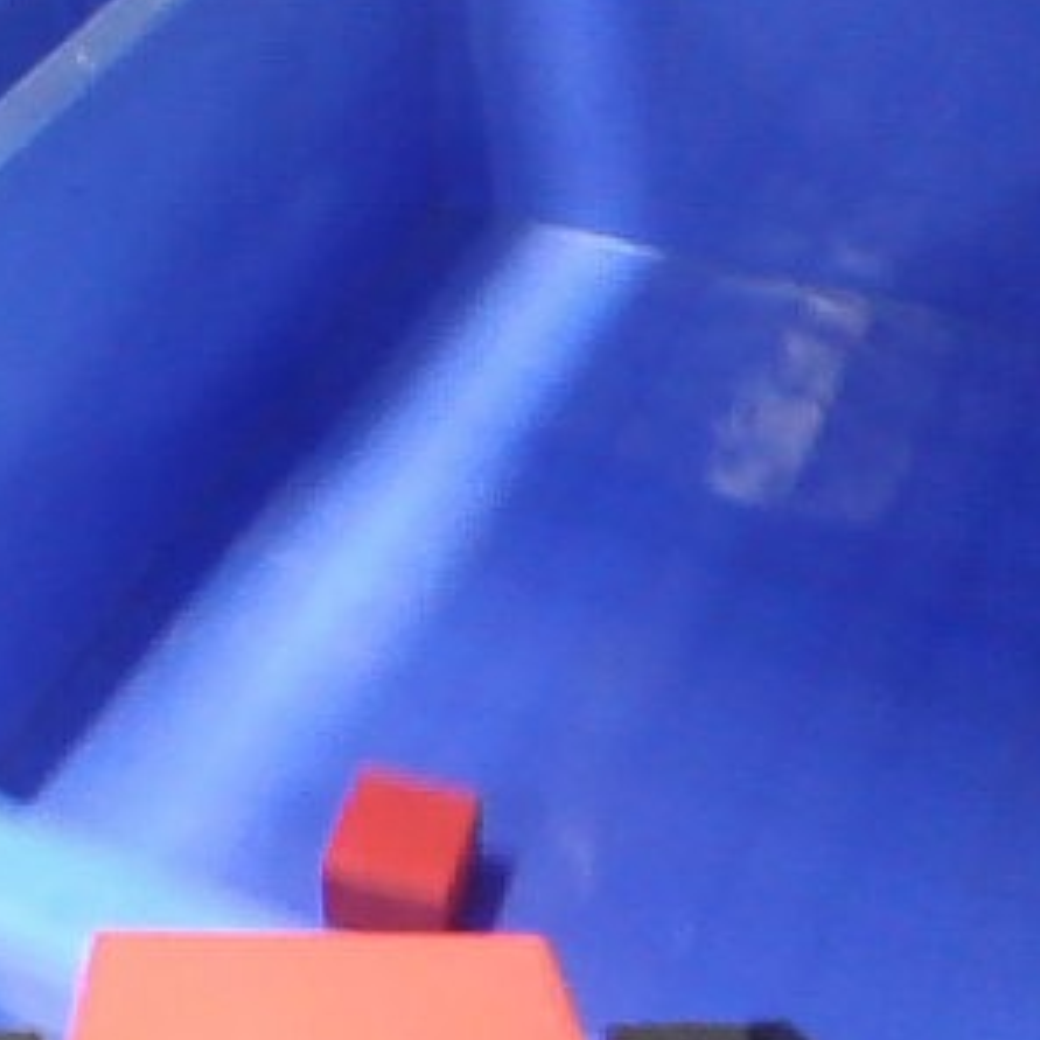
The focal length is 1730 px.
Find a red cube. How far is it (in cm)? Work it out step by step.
Location: (404, 842)
Edge pixels: (329, 840), (472, 875)
Apparent span = √((472 − 329)² + (875 − 840)²) = 147 px
Real span ≈ 3.7 cm
Depth = focal length × real span ÷ apparent span = 1730 × 3.7 ÷ 147 = 43.5 cm
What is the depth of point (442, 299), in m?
0.646
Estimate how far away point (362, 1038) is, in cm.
10.5
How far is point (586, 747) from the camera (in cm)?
49.8
